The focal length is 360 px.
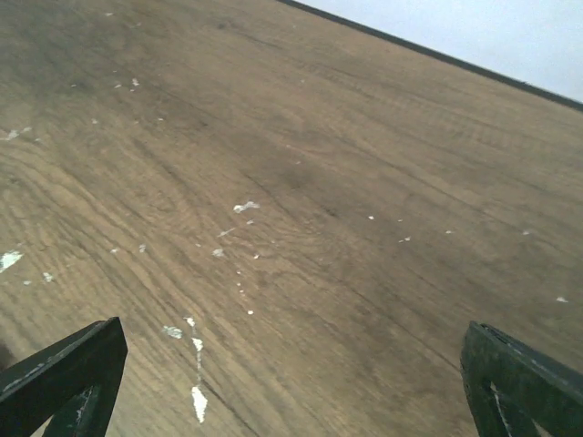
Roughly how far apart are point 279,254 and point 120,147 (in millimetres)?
204

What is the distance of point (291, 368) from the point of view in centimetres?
23.0

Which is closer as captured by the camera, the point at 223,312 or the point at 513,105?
the point at 223,312

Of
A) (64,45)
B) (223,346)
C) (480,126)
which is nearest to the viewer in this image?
(223,346)

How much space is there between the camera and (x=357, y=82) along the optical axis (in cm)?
38.8

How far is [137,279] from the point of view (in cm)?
27.3

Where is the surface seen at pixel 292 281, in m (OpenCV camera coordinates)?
(0.002, 0.047, 0.264)

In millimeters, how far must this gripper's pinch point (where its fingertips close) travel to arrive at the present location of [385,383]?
156

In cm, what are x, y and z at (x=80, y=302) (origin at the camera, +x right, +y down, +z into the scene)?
(-15.7, 6.3, 26.4)

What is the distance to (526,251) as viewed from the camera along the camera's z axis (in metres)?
0.265

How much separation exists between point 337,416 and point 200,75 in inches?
14.75

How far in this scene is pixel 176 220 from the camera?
30.0cm

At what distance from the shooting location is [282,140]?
0.345m

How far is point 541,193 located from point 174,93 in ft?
1.227

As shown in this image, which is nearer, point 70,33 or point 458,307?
point 458,307

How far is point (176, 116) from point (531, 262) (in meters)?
0.350

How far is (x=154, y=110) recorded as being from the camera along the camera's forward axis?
382 millimetres

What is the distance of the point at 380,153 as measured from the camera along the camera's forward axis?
328mm

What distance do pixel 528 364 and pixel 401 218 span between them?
0.226 metres

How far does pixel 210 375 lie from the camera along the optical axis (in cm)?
23.1

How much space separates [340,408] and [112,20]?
564 millimetres

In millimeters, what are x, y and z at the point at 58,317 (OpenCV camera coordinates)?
(-170, 73, 259)

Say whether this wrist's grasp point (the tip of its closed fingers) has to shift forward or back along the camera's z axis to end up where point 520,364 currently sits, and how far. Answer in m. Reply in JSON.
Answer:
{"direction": "back", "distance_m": 0.026}

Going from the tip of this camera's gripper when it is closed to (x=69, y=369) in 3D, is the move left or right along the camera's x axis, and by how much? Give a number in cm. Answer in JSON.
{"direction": "left", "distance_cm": 4.7}

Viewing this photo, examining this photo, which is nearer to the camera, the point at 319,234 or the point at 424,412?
the point at 424,412

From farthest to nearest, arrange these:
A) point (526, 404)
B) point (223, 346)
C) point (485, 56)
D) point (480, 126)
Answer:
point (485, 56) > point (480, 126) > point (223, 346) > point (526, 404)

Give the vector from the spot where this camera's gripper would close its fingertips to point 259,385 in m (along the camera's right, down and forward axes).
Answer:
(-0.021, 0.072, 0.131)
